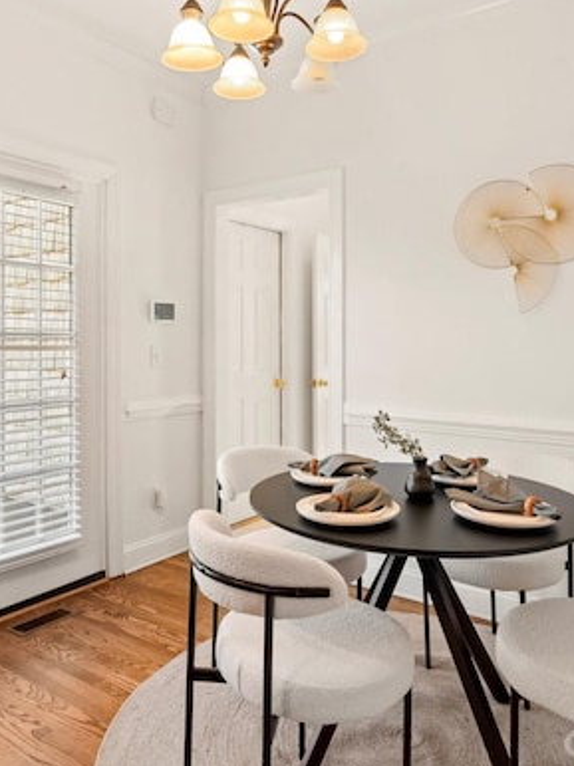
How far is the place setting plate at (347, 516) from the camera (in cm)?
174.5
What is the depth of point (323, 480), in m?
2.186
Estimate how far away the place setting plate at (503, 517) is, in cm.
172.5
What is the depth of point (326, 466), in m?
2.318
